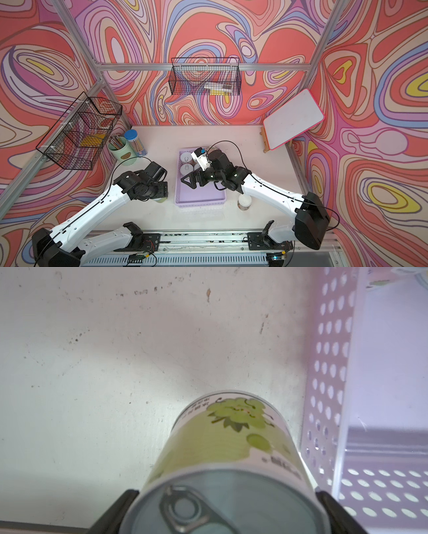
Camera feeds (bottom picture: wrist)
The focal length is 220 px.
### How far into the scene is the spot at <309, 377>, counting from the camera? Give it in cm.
20.0 cm.

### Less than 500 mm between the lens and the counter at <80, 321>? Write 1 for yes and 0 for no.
1

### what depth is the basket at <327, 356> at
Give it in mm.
161 mm.

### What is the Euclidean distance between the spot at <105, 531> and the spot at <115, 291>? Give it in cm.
18.2 cm.

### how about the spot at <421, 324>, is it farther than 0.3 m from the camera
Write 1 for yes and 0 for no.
0

